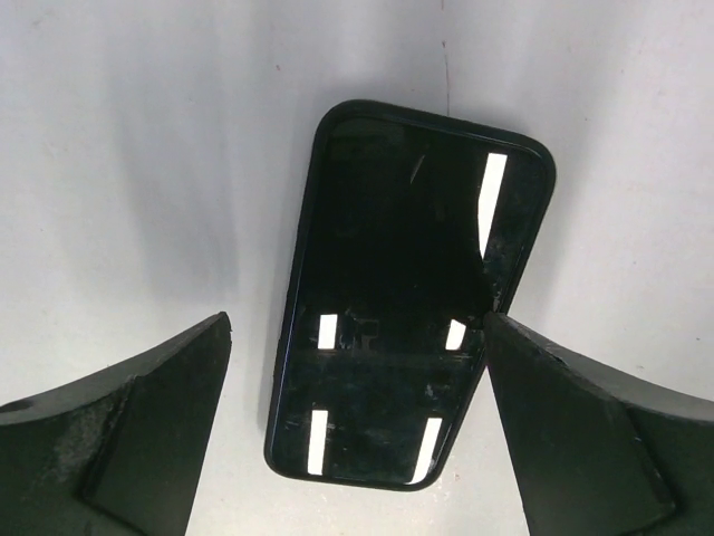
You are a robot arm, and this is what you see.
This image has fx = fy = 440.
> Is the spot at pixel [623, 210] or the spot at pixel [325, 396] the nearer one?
spot at pixel [623, 210]
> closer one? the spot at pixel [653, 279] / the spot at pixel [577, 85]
spot at pixel [577, 85]
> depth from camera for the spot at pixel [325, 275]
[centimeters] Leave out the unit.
15.0
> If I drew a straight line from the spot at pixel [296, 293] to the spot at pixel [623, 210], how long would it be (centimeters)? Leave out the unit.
11.5
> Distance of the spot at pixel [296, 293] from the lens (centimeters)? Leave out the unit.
15.3
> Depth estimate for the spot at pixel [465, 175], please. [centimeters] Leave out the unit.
13.6
